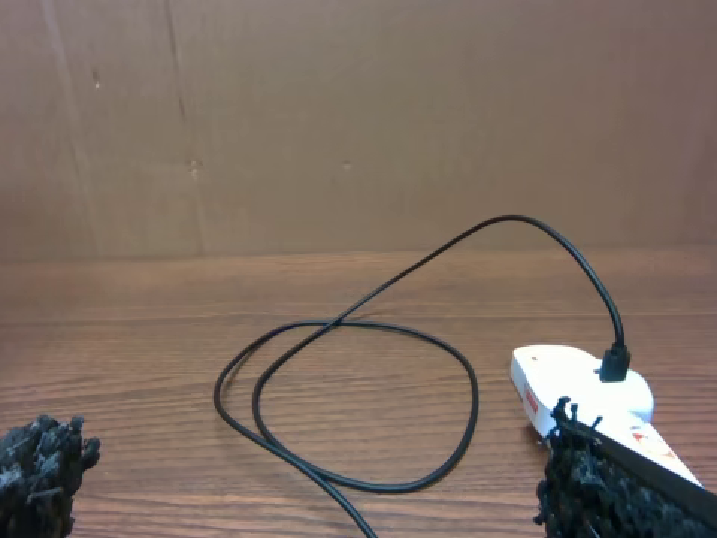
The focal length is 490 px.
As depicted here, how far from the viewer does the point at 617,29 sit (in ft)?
1.774

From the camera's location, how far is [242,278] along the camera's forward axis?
0.570 m

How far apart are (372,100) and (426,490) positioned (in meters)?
0.422

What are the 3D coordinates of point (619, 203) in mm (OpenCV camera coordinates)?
(322, -81, 627)

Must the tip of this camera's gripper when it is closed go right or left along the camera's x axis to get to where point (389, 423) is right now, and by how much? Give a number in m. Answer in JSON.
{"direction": "right", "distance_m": 0.030}

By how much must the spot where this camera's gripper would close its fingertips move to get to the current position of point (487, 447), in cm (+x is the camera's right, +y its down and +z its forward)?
(9.5, 8.7, 24.3)

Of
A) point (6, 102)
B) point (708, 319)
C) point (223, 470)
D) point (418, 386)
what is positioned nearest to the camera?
point (223, 470)

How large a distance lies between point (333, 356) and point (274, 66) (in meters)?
0.336

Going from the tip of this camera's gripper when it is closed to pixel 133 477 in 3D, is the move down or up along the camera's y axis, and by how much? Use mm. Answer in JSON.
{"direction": "down", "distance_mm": 104}

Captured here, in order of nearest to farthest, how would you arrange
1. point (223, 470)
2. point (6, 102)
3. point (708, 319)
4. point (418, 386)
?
point (223, 470)
point (418, 386)
point (708, 319)
point (6, 102)

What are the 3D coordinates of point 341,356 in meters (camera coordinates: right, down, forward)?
(-0.016, 0.078, 0.432)

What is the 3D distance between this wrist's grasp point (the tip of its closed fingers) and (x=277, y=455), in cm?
24.0

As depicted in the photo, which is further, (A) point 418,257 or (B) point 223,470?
(A) point 418,257

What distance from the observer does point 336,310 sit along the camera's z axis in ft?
1.650

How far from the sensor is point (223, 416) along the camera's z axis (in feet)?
1.161

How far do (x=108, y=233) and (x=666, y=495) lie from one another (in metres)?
0.672

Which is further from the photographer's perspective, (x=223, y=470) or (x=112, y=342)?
(x=112, y=342)

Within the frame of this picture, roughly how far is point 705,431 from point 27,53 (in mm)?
738

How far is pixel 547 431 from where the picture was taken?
311 millimetres

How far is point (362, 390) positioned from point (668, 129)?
1.588 feet

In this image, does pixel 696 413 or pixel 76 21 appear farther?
pixel 76 21

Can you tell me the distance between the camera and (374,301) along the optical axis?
1.715 feet

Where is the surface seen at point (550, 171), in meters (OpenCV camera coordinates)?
(0.231, -0.119, 0.606)

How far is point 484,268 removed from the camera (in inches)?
23.33

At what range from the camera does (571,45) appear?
54.6cm

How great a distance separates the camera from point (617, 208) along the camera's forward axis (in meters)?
0.630

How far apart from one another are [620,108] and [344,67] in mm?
320
